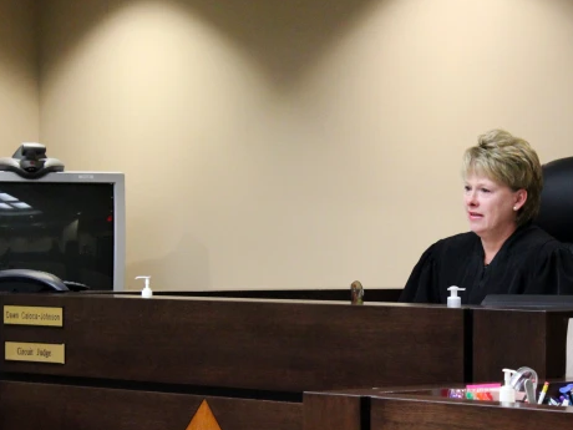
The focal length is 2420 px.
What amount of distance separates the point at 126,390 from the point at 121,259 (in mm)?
5086

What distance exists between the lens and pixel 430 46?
33.5ft

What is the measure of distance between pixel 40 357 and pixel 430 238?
4257 millimetres

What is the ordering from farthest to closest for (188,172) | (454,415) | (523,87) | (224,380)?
(188,172)
(523,87)
(224,380)
(454,415)

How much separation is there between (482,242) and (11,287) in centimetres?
175

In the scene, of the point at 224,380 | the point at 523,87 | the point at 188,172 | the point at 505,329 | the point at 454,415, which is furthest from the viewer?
the point at 188,172

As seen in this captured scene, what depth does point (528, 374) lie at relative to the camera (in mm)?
3769

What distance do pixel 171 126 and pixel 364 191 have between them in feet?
5.29

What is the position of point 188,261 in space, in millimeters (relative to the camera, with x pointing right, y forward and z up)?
(-475, 11799, -224)

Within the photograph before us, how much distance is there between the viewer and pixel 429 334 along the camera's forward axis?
4895mm

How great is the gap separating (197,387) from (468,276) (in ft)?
3.24

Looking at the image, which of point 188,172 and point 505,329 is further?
point 188,172

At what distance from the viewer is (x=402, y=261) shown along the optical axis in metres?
10.4

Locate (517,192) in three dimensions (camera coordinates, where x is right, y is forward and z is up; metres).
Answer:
(0.60, 6.30, 0.06)

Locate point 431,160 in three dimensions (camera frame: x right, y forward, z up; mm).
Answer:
(613, 10221, 231)

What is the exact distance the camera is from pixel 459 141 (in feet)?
33.0

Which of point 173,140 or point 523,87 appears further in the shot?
point 173,140

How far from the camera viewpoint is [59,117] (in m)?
12.8

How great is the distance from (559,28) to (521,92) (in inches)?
13.3

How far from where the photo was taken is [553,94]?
31.2 ft

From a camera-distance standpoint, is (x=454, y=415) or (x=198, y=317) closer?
(x=454, y=415)

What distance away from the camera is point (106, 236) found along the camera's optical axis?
35.8ft

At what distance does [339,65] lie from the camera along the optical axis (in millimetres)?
10812
